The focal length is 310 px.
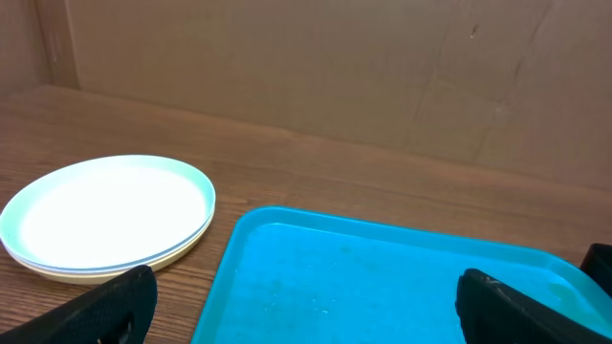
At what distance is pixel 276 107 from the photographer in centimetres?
59.8

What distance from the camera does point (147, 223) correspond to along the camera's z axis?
12.79 inches

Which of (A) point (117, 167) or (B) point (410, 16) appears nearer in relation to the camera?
(A) point (117, 167)

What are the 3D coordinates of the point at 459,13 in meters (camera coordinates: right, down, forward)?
(0.248, -0.260, 0.502)

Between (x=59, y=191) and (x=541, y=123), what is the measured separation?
763 millimetres

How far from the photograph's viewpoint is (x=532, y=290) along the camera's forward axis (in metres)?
0.340

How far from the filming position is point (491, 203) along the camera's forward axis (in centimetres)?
50.0

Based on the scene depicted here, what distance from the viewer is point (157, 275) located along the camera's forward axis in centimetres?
27.9

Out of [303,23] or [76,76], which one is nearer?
[303,23]

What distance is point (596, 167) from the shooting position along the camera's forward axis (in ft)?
2.034

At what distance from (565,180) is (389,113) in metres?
0.403

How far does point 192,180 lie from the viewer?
0.370 metres

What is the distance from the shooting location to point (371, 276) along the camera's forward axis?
12.57 inches

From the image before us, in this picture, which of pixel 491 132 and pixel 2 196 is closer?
pixel 2 196

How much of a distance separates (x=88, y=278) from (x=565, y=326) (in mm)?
294

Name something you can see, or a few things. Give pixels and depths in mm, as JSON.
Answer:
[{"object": "tray", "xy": [383, 277], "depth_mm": 321}]

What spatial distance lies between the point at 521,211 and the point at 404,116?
0.830ft

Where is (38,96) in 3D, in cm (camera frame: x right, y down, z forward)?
(-48.1, -13.6, 54.9)
